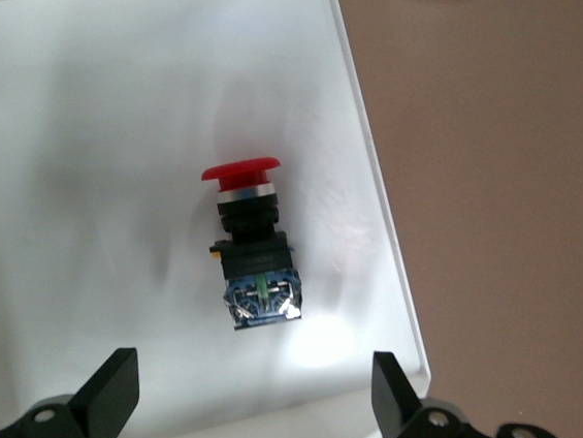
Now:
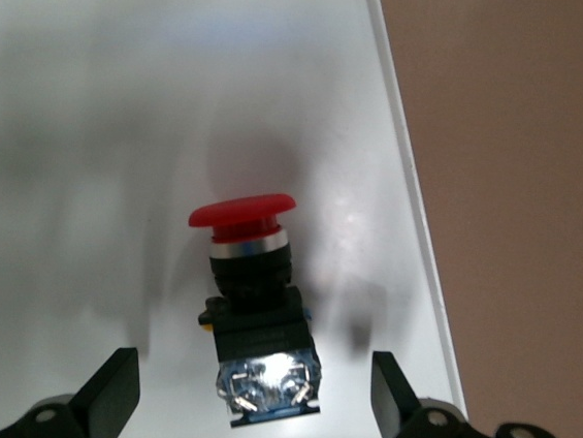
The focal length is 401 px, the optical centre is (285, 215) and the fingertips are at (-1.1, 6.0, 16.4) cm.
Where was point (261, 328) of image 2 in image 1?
[255, 254]
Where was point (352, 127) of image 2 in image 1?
[324, 110]
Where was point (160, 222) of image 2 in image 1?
[179, 185]
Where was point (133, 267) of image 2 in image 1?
[159, 217]
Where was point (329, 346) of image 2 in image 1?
[311, 288]
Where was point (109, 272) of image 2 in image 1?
[141, 221]
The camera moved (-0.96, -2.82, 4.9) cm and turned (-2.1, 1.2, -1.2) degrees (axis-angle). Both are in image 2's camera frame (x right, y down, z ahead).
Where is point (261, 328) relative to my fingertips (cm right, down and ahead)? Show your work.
Match in image 1: (255, 254)
Lens distortion: small
Without the rotation = (255, 254) rotated by (2.1, -1.2, 1.2) degrees = (246, 239)
Disparity in y = 239 - 328 = -89 px
Pixels from centre = 239 - 215 = 24 px
Depth = (focal length * move down - pixels from centre * move ahead) / disparity = (401 * (-2.82) - 24 * 4.9) / (-89) = (-1130.82 - 117.6) / (-89) = -1248.42 / (-89) = 14.0 cm
Right of the camera = (x - centre x) * depth / focal length = (261 - 285) * 14.0 / 401 = -0.8 cm
Down from the camera = (y - centre y) * depth / focal length = (328 - 215) * 14.0 / 401 = 3.9 cm
From the fingertips = (right, down, depth) - fingertips = (-0.8, 3.9, 14.0) - (-1.1, 6.0, 16.4) = (0.3, -2.1, -2.4) cm
Is that point where the fingertips would close? no
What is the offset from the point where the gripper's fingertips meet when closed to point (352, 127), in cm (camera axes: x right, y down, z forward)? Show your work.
Match in image 1: (324, 110)
Lens distortion: small
Without the rotation = (324, 110) rotated by (2.1, -1.2, 1.2) degrees = (318, 95)
Disparity in x = 318 - 352 = -34 px
Pixels from centre = 318 - 285 = 33 px
Depth = (focal length * move right - pixels from centre * move ahead) / disparity = (401 * (-0.96) - 33 * 4.9) / (-34) = (-384.96 - 161.7) / (-34) = -546.66 / (-34) = 16.1 cm
Right of the camera = (x - centre x) * depth / focal length = (352 - 285) * 16.1 / 401 = 2.7 cm
Down from the camera = (y - centre y) * depth / focal length = (127 - 215) * 16.1 / 401 = -3.5 cm
From the fingertips = (right, down, depth) - fingertips = (2.7, -3.5, 16.1) - (-1.1, 6.0, 16.4) = (3.8, -9.5, -0.3) cm
Is that point where the fingertips would close? no
